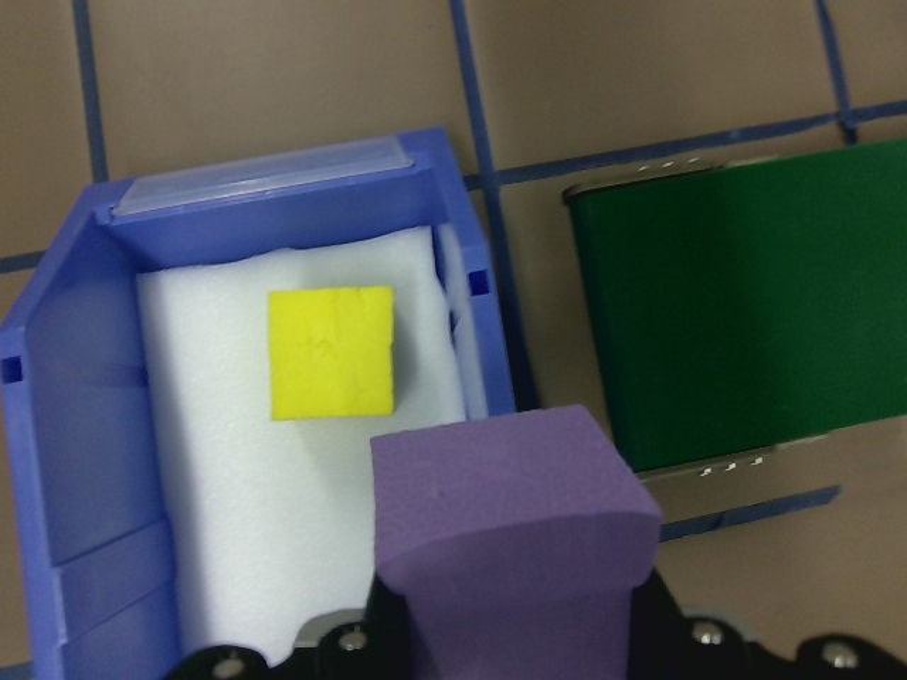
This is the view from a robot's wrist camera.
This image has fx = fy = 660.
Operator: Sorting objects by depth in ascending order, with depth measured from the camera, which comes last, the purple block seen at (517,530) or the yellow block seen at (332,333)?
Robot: The yellow block
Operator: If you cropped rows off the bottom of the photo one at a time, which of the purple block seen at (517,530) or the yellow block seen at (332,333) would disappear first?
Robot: The purple block
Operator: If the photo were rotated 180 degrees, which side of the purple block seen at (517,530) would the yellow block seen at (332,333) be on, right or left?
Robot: Right
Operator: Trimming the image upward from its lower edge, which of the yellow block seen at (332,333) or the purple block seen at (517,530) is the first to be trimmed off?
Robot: The purple block
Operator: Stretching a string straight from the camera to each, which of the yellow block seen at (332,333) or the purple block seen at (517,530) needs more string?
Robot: The yellow block
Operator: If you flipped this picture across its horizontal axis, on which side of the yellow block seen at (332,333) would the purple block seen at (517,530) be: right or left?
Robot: Right
